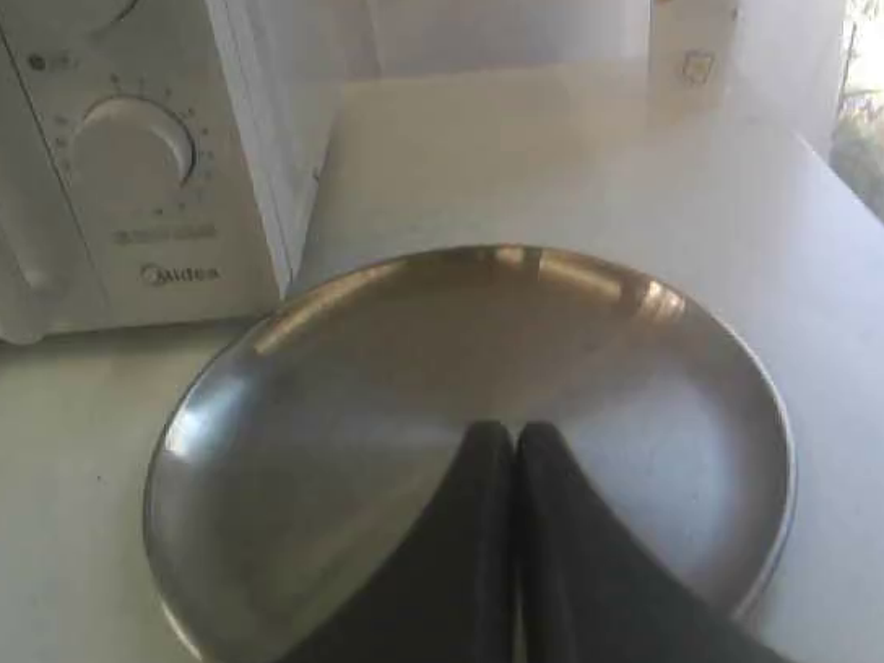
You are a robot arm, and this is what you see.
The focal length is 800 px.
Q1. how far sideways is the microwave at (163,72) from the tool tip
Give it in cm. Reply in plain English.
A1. Should be 12.2 centimetres left.

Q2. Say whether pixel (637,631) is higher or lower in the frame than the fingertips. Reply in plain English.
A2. Pixel (637,631) is lower in the frame.

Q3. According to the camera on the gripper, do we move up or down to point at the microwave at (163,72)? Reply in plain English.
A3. Head up to aim at the microwave at (163,72).

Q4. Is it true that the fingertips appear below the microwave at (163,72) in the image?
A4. Yes.

